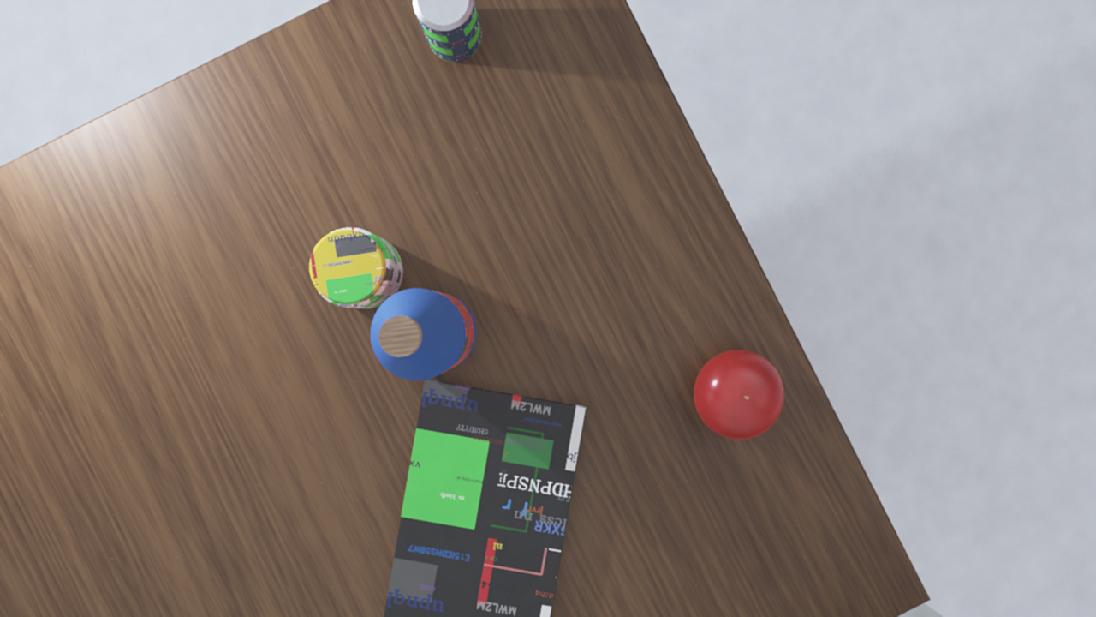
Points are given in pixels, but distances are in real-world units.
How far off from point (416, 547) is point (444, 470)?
0.259ft

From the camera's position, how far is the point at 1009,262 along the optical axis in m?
1.966

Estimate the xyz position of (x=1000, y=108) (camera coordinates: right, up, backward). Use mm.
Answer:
(750, 331, -1968)

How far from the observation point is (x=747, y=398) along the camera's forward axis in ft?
3.525

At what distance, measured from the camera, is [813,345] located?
1.965 meters

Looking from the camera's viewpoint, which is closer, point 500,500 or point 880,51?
point 500,500

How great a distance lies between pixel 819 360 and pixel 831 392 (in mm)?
56

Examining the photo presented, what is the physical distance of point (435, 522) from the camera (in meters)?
1.142

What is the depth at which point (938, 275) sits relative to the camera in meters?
1.966

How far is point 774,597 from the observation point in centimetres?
116.1

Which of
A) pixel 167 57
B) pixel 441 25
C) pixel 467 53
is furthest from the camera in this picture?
pixel 167 57

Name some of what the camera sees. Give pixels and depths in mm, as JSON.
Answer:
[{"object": "jar", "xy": [355, 268], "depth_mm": 1045}, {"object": "bottle", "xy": [422, 333], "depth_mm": 887}]

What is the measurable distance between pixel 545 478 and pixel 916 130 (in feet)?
3.693

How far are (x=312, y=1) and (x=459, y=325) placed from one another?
1170 mm

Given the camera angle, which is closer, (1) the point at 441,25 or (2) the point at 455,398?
(1) the point at 441,25

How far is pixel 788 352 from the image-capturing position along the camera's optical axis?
116.3 centimetres

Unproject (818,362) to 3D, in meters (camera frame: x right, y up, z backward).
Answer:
(0.447, -0.089, -1.964)

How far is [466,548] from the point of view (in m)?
1.141
